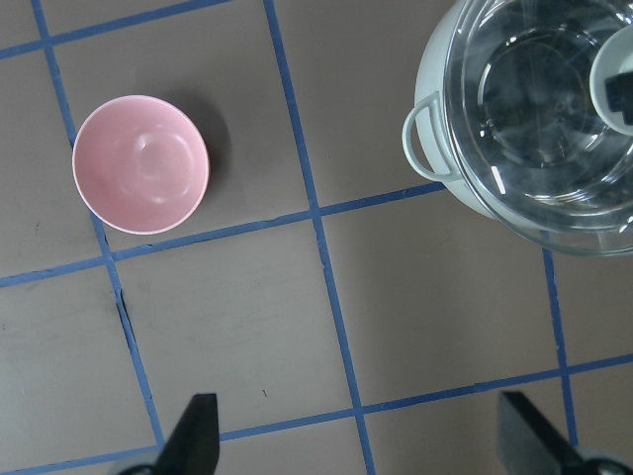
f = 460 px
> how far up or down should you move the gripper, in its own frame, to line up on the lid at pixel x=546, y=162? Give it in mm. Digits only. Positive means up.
101
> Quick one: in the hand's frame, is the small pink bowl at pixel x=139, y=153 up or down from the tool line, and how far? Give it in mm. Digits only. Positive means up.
113
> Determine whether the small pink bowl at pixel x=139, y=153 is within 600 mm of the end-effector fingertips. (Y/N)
Y.
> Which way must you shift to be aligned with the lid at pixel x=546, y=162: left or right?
right
